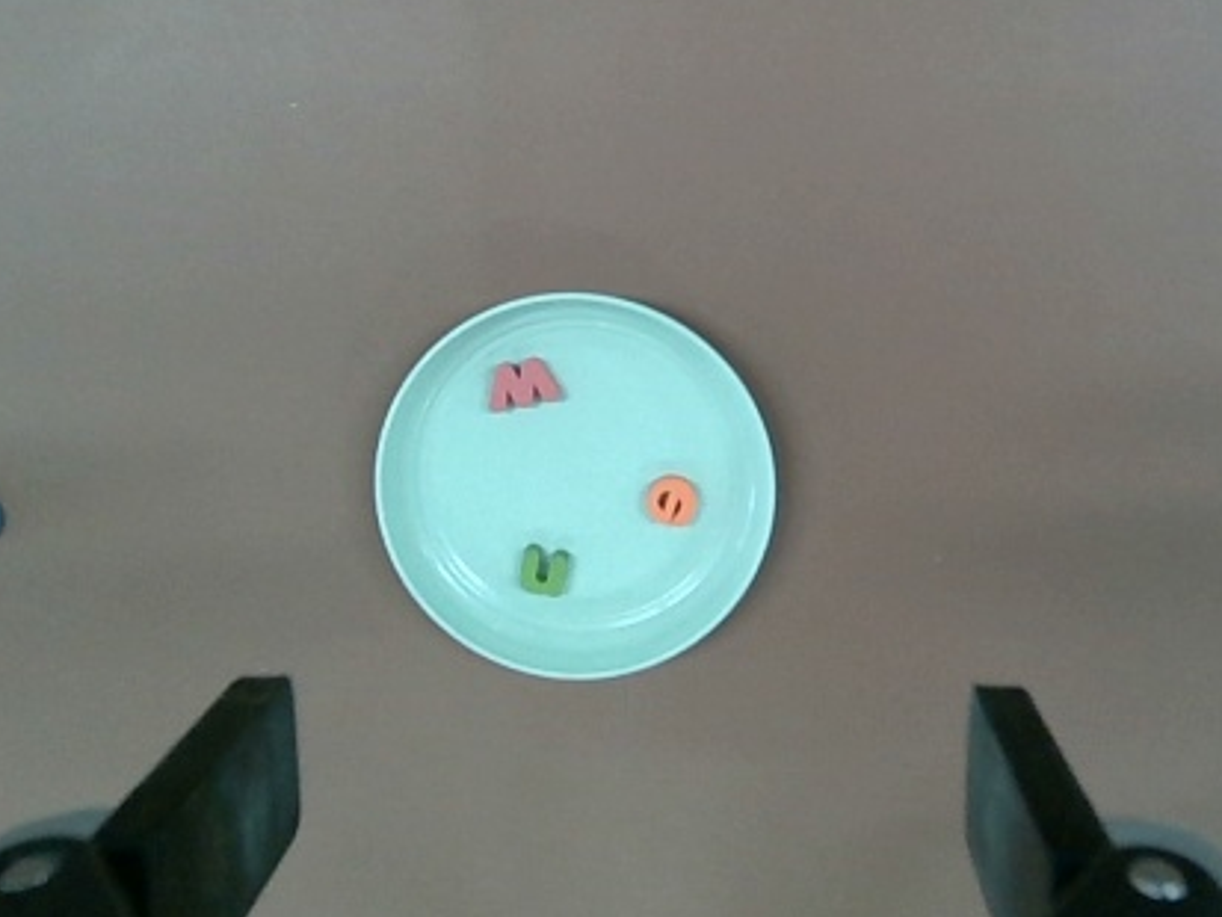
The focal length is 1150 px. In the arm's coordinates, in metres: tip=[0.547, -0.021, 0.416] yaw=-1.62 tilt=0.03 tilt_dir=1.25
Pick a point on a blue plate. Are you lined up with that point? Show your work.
Blue plate: pixel (528, 436)
Where the gripper would land: (711, 323)
Gap right in the image ≈ -0.094 m
Gap up in the image ≈ -0.057 m
Image right, in the arm's axes = (cos(yaw), sin(yaw)) = (cos(-1.62), sin(-1.62)) = (-0.049, -0.999)
Image up, in the arm's axes = (-sin(yaw), cos(yaw)) = (0.999, -0.049)
Move = gap right × image right + gap up × image up = -0.094 × (-0.049, -0.999) + (-0.057) × (0.999, -0.049) = (-0.052, 0.097) m
Goal = tip + move = (0.547, -0.021) + (-0.052, 0.097) = (0.495, 0.076) m
Distance to move = √((-0.052)² + 0.097²) = 0.110 m
Lined up (within 0.02 m)? 0.110 ≥ 0.02, so no
